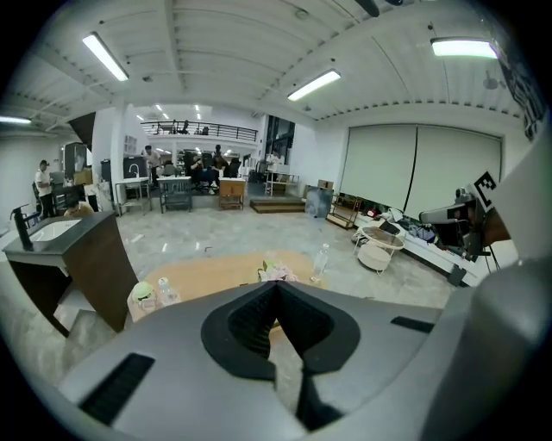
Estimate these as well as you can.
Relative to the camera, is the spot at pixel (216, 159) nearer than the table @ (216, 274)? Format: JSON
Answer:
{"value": false}
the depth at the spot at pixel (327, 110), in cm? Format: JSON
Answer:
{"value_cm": 269}
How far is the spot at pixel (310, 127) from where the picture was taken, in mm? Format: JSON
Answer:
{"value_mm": 3541}
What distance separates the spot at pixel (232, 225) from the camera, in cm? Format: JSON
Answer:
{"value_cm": 234}
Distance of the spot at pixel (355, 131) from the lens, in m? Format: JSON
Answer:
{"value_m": 2.68}
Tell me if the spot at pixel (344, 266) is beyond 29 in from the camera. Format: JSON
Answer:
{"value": true}
